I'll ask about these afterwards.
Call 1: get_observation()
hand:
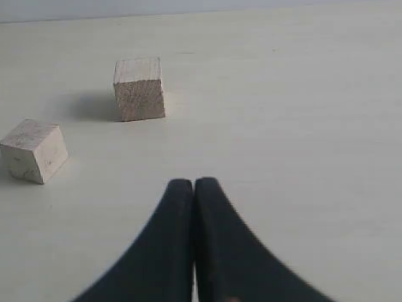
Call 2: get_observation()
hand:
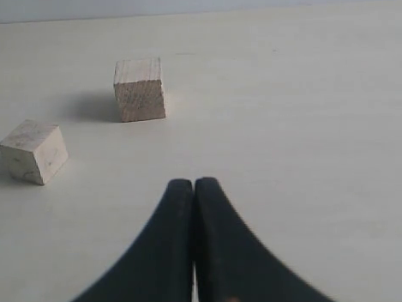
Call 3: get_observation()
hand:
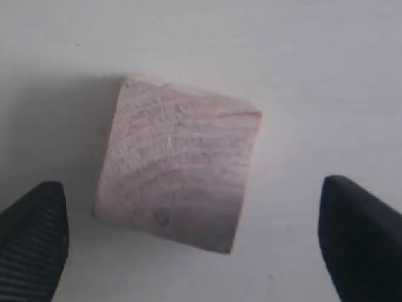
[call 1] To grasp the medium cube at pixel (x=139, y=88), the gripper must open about 50 mm.
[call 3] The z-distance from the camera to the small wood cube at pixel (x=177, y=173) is 115 mm.
